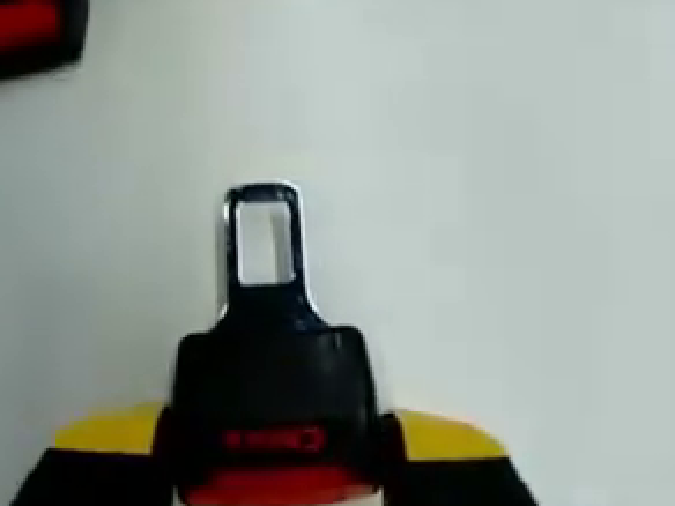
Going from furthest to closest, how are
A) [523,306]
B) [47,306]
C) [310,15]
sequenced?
[310,15] > [523,306] > [47,306]

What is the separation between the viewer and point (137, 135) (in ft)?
0.496

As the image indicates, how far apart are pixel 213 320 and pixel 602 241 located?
14.1 centimetres

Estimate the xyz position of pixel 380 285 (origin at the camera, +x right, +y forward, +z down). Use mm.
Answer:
(13, 149, 10)

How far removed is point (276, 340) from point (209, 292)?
0.106ft

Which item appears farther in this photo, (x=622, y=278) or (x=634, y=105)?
(x=634, y=105)

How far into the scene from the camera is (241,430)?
105 millimetres

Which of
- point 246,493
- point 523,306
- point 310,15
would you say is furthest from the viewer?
point 310,15

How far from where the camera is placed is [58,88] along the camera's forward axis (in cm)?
15.2

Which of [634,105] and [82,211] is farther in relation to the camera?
[634,105]

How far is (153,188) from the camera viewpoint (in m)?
0.147

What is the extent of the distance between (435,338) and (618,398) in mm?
77

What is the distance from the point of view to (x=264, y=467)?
10.3cm

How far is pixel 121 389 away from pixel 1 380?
0.041m

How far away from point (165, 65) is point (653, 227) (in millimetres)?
203

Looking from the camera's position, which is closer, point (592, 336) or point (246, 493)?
point (246, 493)

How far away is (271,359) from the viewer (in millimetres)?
117

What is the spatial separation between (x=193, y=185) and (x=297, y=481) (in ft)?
0.310

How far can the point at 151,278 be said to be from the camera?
13.9cm

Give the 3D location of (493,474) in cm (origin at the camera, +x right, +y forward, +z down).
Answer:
(3.1, 8.3, 4.2)

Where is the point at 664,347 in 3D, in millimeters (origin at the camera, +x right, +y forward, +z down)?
(130, 159, 40)

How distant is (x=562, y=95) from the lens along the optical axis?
7.19 inches

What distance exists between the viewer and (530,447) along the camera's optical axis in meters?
0.142
